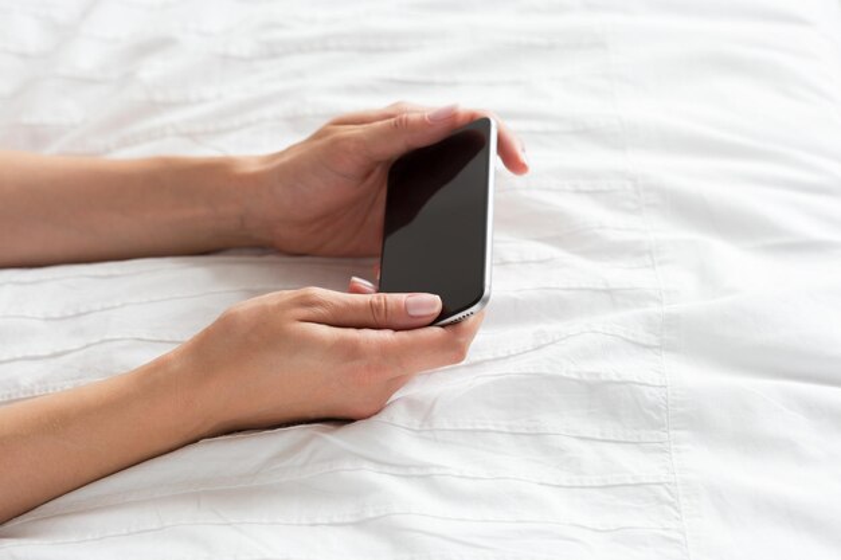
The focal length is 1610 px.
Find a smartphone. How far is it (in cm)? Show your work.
Pixel: (444, 220)
Edge pixels: (433, 322), (454, 132)
Size in pixels = sqrt((454 - 433)^2 + (322 - 132)^2) = 191 px
Real size: about 12.0 cm
Depth = focal length * real size / size in pixels = 1610 * 12.0 / 191 = 101.2 cm
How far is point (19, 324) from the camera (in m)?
1.030
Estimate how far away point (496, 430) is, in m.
0.947
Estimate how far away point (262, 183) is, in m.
1.089
